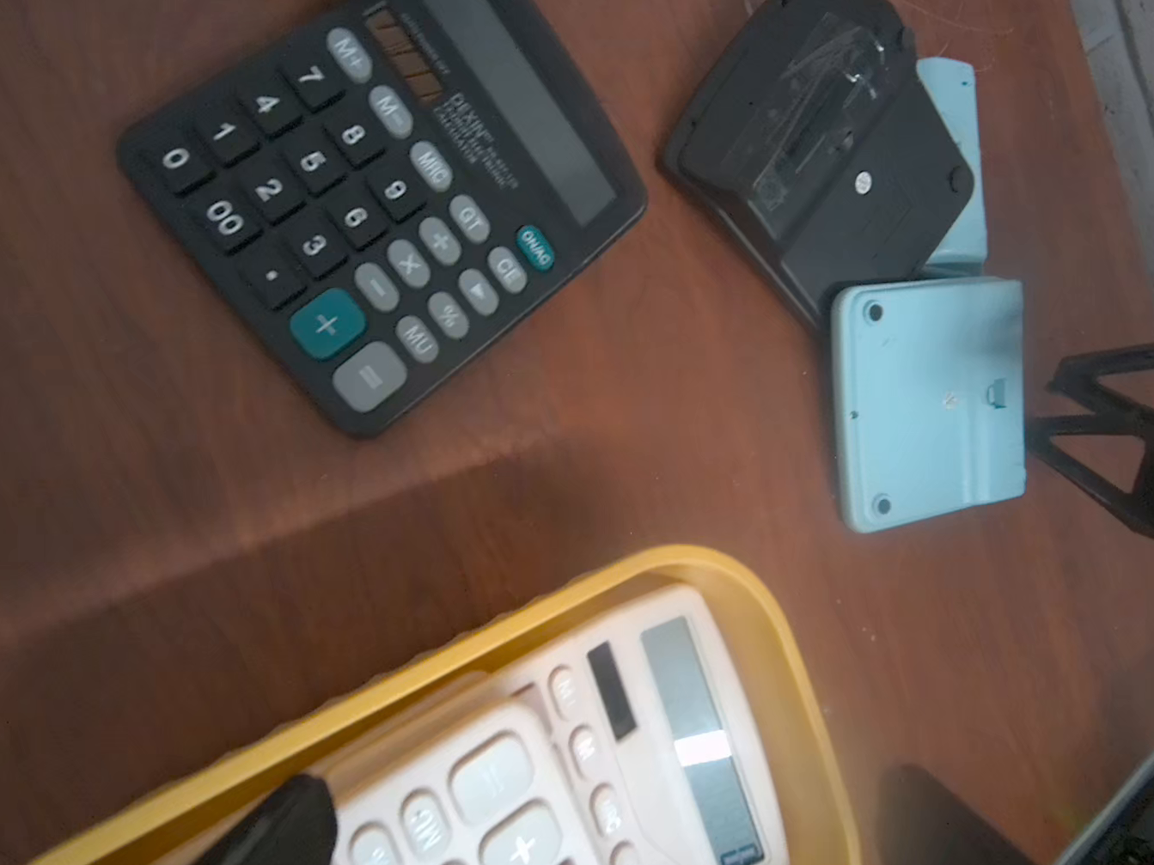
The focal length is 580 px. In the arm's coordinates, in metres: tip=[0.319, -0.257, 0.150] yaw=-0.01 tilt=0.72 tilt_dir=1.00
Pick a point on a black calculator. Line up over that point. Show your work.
Black calculator: pixel (391, 181)
Spot straight below the gripper: (480, 670)
Gap right in the picture ~ -0.032 m
Gap up in the picture ~ 0.155 m
Picture right, in the arm's axes = (cos(yaw), sin(yaw)) = (cos(-0.01), sin(-0.01)) = (1.000, -0.010)
Picture up, in the arm's axes = (-sin(yaw), cos(yaw)) = (0.010, 1.000)
Move = gap right * picture right + gap up * picture up = -0.032 * (1.000, -0.010) + 0.155 * (0.010, 1.000) = (-0.030, 0.155) m
New position = tip + move = (0.319, -0.257) + (-0.030, 0.155) = (0.289, -0.102) m
Length of the move = sqrt((-0.030)**2 + 0.155**2) = 0.158 m
Lined up already (within 0.02 m)? 0.158 >= 0.02, so no
